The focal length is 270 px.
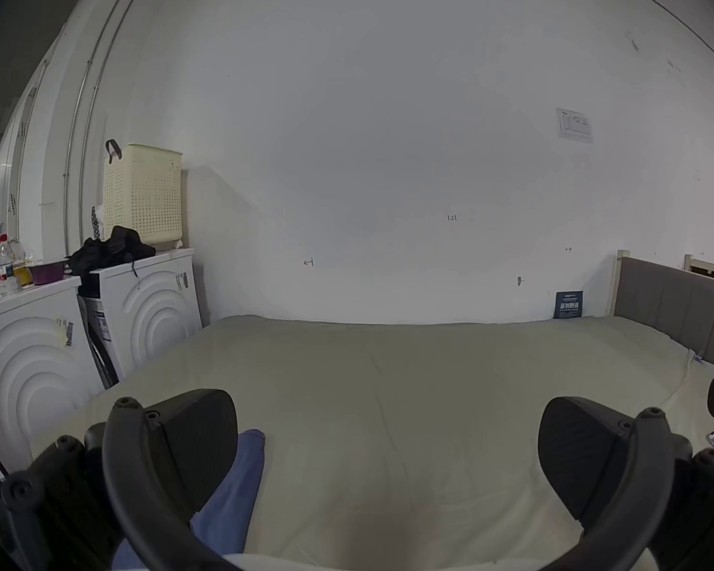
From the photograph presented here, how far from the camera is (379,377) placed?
758mm

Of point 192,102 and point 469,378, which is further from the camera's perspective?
point 192,102

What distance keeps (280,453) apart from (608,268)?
1629 millimetres

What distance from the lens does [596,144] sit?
2.875ft

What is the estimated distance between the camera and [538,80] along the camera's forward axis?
2.813 feet

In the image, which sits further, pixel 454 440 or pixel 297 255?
pixel 297 255

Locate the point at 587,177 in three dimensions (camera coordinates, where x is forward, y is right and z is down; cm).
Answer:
(93.3, 112.9, -53.0)

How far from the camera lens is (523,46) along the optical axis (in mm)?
817

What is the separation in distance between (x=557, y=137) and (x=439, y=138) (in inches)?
23.83

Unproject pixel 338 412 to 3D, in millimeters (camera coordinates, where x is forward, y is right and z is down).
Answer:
(612, -50, 305)

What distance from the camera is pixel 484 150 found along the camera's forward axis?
1006 mm

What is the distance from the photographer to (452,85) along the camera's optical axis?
3.124 ft

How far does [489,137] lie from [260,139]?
1.082 meters

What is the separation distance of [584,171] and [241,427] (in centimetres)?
168.2

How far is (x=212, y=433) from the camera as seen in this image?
74 millimetres

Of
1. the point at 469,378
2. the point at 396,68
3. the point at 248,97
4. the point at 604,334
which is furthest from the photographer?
the point at 248,97

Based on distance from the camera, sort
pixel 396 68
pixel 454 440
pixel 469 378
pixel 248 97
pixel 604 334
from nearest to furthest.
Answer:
pixel 454 440, pixel 469 378, pixel 604 334, pixel 396 68, pixel 248 97

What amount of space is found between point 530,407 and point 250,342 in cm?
95.7

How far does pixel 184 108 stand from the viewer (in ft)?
3.815

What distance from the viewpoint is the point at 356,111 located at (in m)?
1.052

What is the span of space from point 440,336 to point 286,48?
1579 millimetres

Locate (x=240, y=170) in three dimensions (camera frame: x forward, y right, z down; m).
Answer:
(1.200, -0.593, -0.557)
